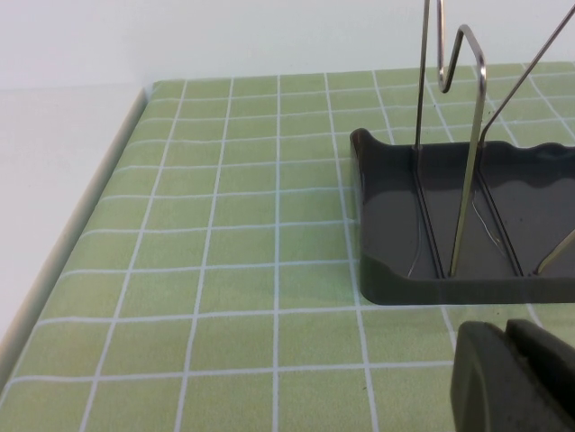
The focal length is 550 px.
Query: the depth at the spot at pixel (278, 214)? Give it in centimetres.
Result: Approximately 38 cm.
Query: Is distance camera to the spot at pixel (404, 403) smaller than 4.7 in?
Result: No.
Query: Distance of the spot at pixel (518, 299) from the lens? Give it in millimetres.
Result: It's about 314 mm away.
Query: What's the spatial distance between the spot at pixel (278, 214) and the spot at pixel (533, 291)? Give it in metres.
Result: Straight line: 0.17 m.
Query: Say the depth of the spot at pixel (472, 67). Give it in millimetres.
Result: It's about 558 mm away.
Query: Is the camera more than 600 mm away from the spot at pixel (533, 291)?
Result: No.
